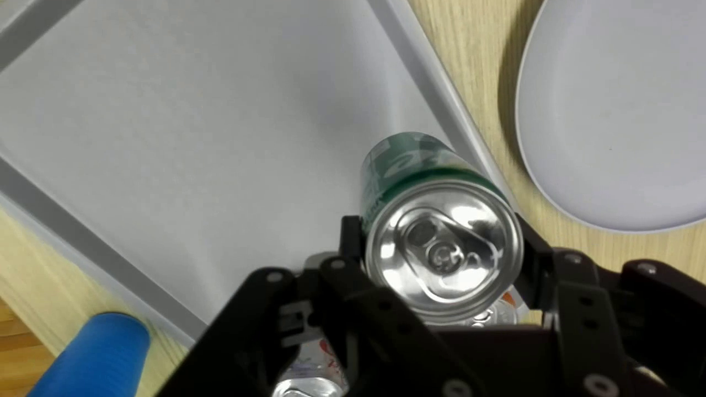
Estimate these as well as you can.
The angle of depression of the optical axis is 61°.
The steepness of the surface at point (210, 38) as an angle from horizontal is 1°.
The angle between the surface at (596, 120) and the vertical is 89°.
